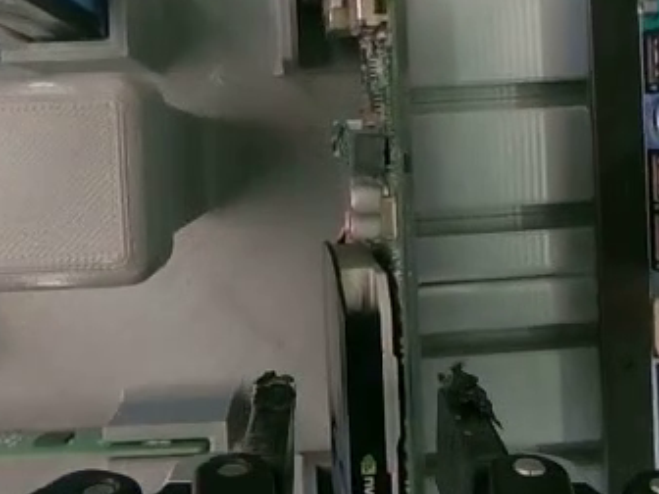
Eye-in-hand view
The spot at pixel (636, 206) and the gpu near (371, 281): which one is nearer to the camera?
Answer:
The gpu near (371, 281).
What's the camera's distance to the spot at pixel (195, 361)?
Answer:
24.9 centimetres.
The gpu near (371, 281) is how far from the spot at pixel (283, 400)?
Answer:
4.0 centimetres.
